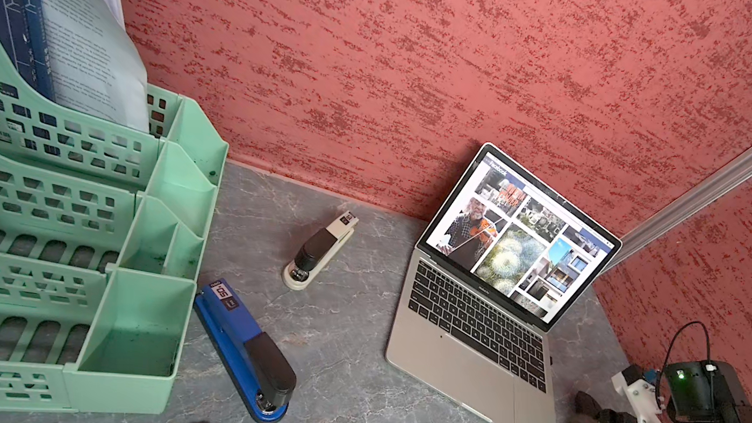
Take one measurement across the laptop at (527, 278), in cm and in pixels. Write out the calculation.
Physical size: about 35.9 cm
Opposite edges: (455, 401), (571, 204)
Size in the image = sqrt((571 - 455)^2 + (401 - 204)^2) = 229 px
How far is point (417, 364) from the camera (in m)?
0.500
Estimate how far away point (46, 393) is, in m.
0.277
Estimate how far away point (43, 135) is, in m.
0.383
